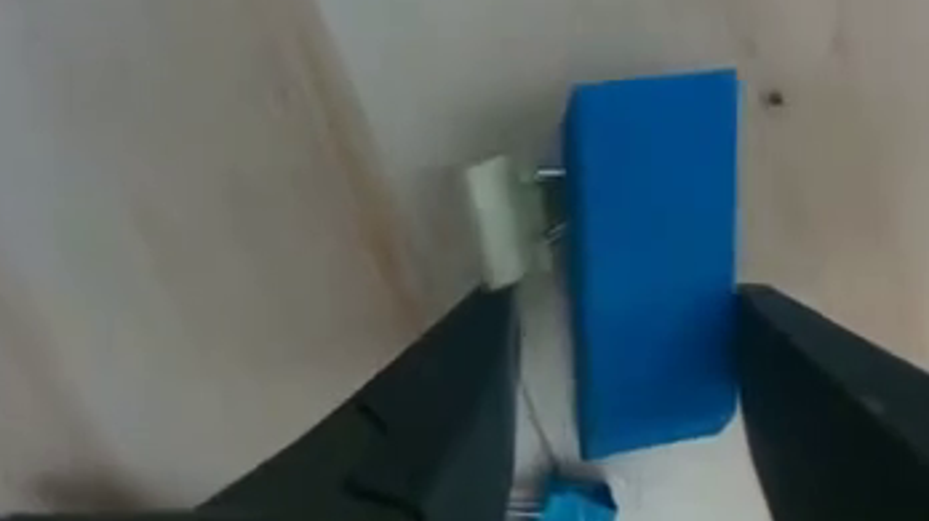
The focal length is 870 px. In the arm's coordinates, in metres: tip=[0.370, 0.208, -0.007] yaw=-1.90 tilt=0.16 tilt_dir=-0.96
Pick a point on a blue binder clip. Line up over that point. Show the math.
Blue binder clip: at (652, 252)
Spot straight below the gripper: (644, 325)
Error right in the picture ≈ -0.001 m
Error up in the picture ≈ 0.013 m
Picture right, in the arm's axes = (cos(yaw), sin(yaw)) = (cos(-1.90), sin(-1.90)) = (-0.323, -0.946)
Picture up, in the arm's axes = (-sin(yaw), cos(yaw)) = (0.946, -0.323)
Move = error right × picture right + error up × picture up = -0.001 × (-0.323, -0.946) + 0.013 × (0.946, -0.323) = (0.013, -0.003) m
Target = tip + move = (0.370, 0.208) + (0.013, -0.003) = (0.383, 0.205) m
Distance to move = √(0.013² + (-0.003)²) = 0.013 m
Lined up already (within 0.02 m)? 0.013 < 0.02, so yes
